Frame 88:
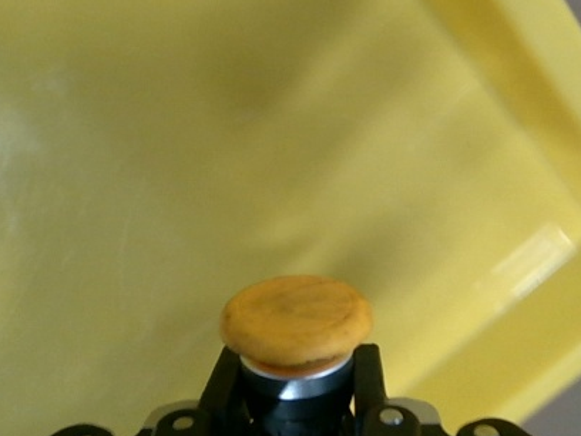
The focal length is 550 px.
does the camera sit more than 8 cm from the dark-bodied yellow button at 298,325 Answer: yep
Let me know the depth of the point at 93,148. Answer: 16.5 cm
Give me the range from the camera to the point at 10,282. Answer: 18.4 cm
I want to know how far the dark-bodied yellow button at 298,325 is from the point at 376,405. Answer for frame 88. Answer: 2.8 cm
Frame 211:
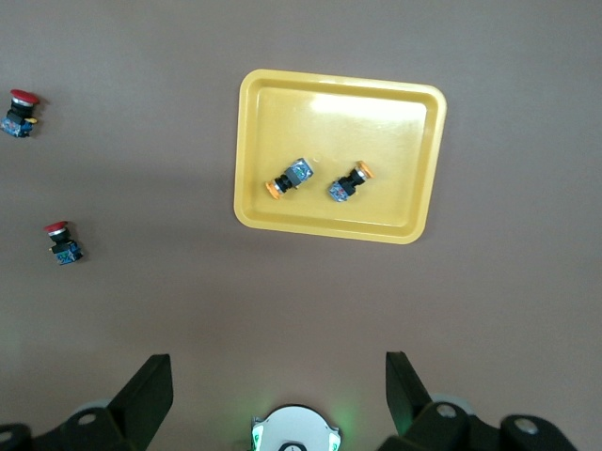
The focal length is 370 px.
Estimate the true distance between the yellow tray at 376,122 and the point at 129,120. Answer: 43.4 cm
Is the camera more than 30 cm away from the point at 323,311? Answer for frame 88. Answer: nope
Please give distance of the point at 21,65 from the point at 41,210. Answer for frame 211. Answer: 26.0 cm
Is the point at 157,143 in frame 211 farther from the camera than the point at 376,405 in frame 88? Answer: yep
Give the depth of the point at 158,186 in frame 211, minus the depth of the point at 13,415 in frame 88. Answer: 45.5 cm
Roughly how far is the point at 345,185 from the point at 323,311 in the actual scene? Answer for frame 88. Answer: 5.2 cm
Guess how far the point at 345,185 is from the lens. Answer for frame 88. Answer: 18.4 cm
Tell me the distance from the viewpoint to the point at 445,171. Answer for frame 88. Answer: 18.8 cm
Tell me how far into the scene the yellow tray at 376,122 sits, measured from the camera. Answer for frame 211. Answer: 61.2 cm
